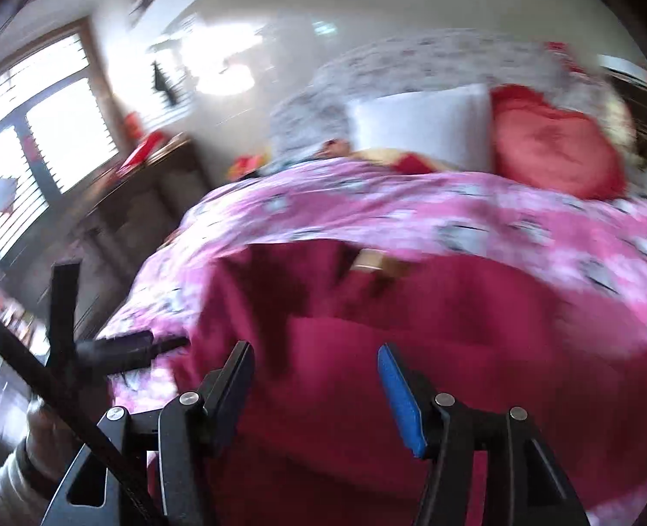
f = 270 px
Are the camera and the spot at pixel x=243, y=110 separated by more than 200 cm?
no

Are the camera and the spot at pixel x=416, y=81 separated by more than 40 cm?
yes

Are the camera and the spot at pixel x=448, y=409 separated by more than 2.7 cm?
yes

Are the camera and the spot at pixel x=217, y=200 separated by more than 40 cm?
yes

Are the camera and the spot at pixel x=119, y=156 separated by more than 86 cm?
yes

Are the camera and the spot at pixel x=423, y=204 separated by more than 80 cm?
no

